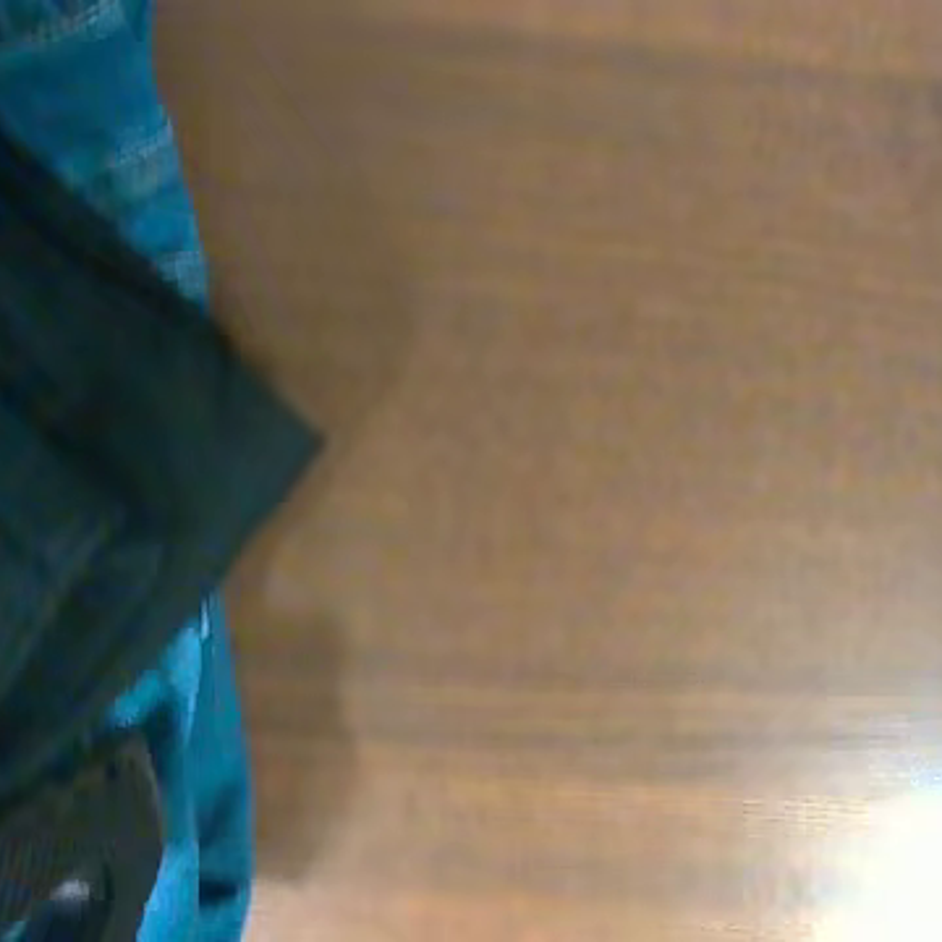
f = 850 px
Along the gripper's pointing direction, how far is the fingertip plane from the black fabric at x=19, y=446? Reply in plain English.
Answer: 116 mm in the pointing direction.
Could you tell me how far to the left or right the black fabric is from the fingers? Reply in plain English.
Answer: About 135 mm left, I think.
